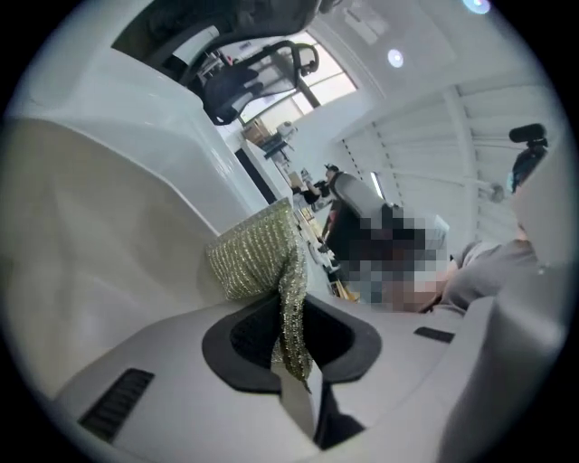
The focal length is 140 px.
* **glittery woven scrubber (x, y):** 258,252
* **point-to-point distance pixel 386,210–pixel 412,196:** 4158 millimeters
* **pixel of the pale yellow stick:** Pale yellow stick not visible
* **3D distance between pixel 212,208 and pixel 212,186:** 41 millimeters
